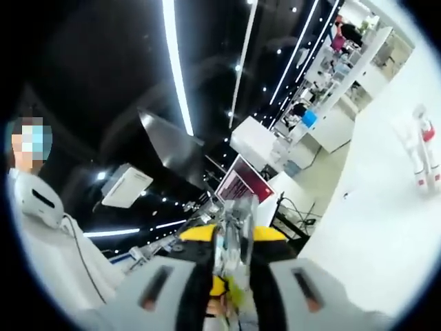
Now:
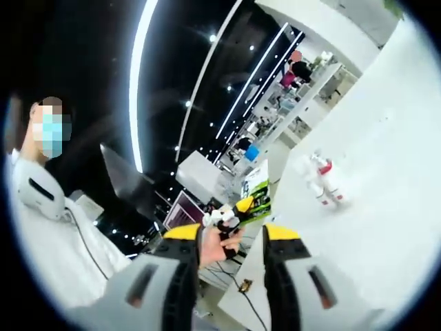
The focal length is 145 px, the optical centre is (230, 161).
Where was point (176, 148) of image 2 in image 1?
[229, 114]
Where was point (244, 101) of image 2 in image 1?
[296, 65]
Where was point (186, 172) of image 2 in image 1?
[240, 138]
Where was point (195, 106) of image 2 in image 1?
[245, 71]
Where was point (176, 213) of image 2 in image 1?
[230, 181]
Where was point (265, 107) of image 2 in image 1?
[319, 72]
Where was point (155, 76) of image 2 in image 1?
[197, 44]
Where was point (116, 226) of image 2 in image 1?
[166, 194]
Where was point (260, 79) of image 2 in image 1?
[308, 43]
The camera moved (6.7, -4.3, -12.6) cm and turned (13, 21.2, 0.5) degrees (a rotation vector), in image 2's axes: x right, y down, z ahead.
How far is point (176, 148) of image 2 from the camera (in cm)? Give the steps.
Same point in image 1: (229, 114)
Lens distortion: small
With the camera's turn undone = (229, 114) rotated by (-13, -21.2, -0.5) degrees = (174, 147)
Shift in x = 174 - 176 = -2 px, too small to triangulate
Depth ≈ 410.9 cm
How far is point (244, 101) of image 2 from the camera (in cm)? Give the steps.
Same point in image 1: (296, 65)
Lens distortion: too large to triangulate
Depth ≈ 497.0 cm
